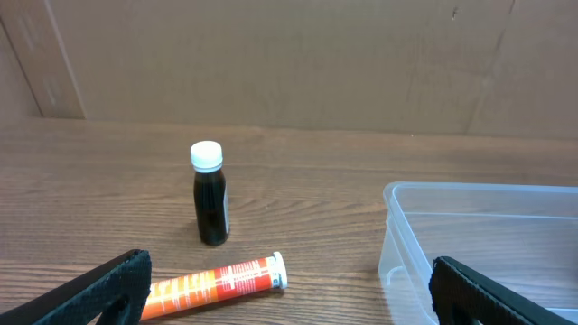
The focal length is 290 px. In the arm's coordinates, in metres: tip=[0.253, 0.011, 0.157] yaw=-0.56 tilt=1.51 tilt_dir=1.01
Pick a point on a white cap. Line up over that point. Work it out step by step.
White cap: pixel (205, 149)
Going straight down, the gripper lands: below the picture
Offset right in the picture: about -0.080 m
Offset up in the picture: about 0.188 m
Picture right, in the arm's axes = (cos(yaw), sin(yaw)) = (cos(-0.56), sin(-0.56)) = (0.847, -0.531)
Picture up, in the arm's axes = (-sin(yaw), cos(yaw)) = (0.531, 0.847)
Move = offset right * picture right + offset up * picture up = -0.080 * (0.847, -0.531) + 0.188 * (0.531, 0.847) = (0.032, 0.202) m
Target = tip + move = (0.253, 0.011) + (0.032, 0.202) = (0.285, 0.213) m
Distance to move = sqrt(0.032^2 + 0.202^2) = 0.205 m
Lined up already (within 0.02 m)? 0.205 >= 0.02, so no
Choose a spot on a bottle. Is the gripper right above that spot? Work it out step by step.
Bottle: pixel (209, 190)
Going straight down, the gripper lands: below the picture
Offset right in the picture: about -0.075 m
Offset up in the picture: about 0.174 m
Picture right, in the arm's axes = (cos(yaw), sin(yaw)) = (cos(-0.56), sin(-0.56)) = (0.847, -0.531)
Picture up, in the arm's axes = (-sin(yaw), cos(yaw)) = (0.531, 0.847)
Move = offset right * picture right + offset up * picture up = -0.075 * (0.847, -0.531) + 0.174 * (0.531, 0.847) = (0.029, 0.187) m
Target = tip + move = (0.253, 0.011) + (0.029, 0.187) = (0.282, 0.198) m
Distance to move = sqrt(0.029^2 + 0.187^2) = 0.189 m
Lined up (within 0.02 m)? 0.189 >= 0.02, so no
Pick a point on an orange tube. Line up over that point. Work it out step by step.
Orange tube: pixel (183, 292)
Going straight down, the gripper lands: below the picture
Offset right in the picture: about -0.082 m
Offset up in the picture: about 0.094 m
Picture right, in the arm's axes = (cos(yaw), sin(yaw)) = (cos(-0.56), sin(-0.56)) = (0.847, -0.531)
Picture up, in the arm's axes = (-sin(yaw), cos(yaw)) = (0.531, 0.847)
Move = offset right * picture right + offset up * picture up = -0.082 * (0.847, -0.531) + 0.094 * (0.531, 0.847) = (-0.020, 0.123) m
Target = tip + move = (0.253, 0.011) + (-0.020, 0.123) = (0.233, 0.134) m
Distance to move = sqrt((-0.020)^2 + 0.123^2) = 0.125 m
Lined up already (within 0.02 m)? 0.125 >= 0.02, so no
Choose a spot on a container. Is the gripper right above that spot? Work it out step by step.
Container: pixel (502, 227)
Going straight down, the gripper lands: below the picture
Offset right in the picture: about 0.221 m
Offset up in the picture: about 0.160 m
Picture right, in the arm's axes = (cos(yaw), sin(yaw)) = (cos(-0.56), sin(-0.56)) = (0.847, -0.531)
Picture up, in the arm's axes = (-sin(yaw), cos(yaw)) = (0.531, 0.847)
Move = offset right * picture right + offset up * picture up = 0.221 * (0.847, -0.531) + 0.160 * (0.531, 0.847) = (0.272, 0.018) m
Target = tip + move = (0.253, 0.011) + (0.272, 0.018) = (0.525, 0.029) m
Distance to move = sqrt(0.272^2 + 0.018^2) = 0.273 m
Lined up (within 0.02 m)? 0.273 >= 0.02, so no
